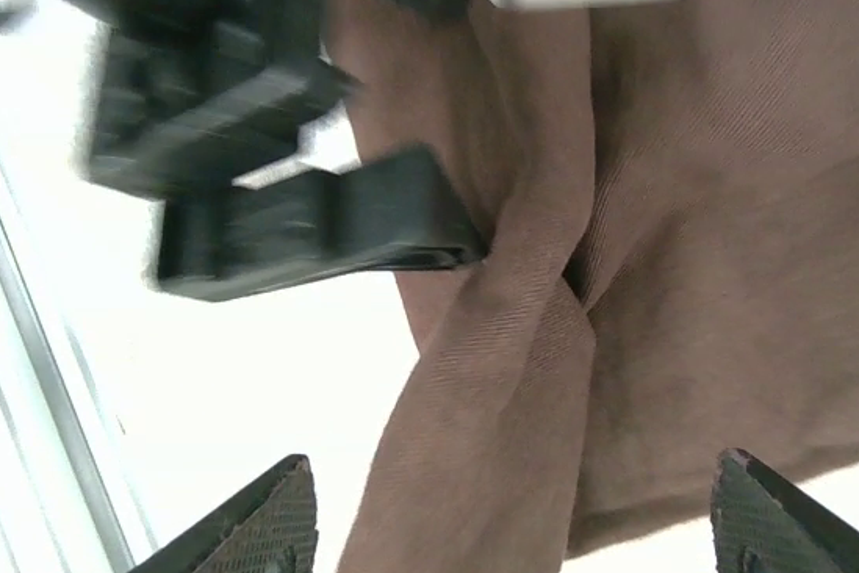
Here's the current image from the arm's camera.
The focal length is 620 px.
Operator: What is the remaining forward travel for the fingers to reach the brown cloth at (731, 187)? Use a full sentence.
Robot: To be level with the brown cloth at (731, 187), the gripper must still advance 4.6 in.
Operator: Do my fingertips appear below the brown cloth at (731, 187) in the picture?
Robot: Yes.
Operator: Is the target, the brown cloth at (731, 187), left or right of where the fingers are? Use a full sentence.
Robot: Horizontally, the brown cloth at (731, 187) is offset from the gripper to the right.
